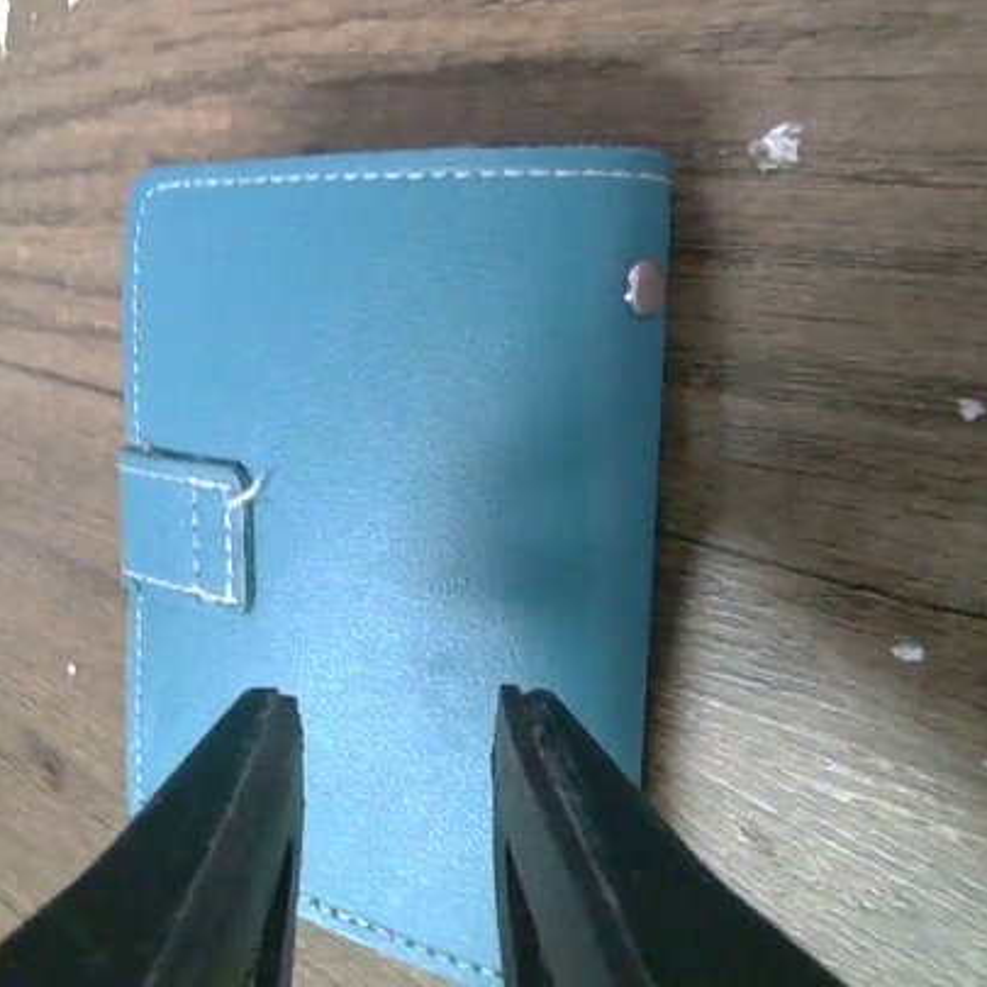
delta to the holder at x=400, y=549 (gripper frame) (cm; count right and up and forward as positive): (0.0, 0.5, 2.7)
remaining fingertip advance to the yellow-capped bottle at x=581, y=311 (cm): No yellow-capped bottle in this image.
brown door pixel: Can't see any brown door.
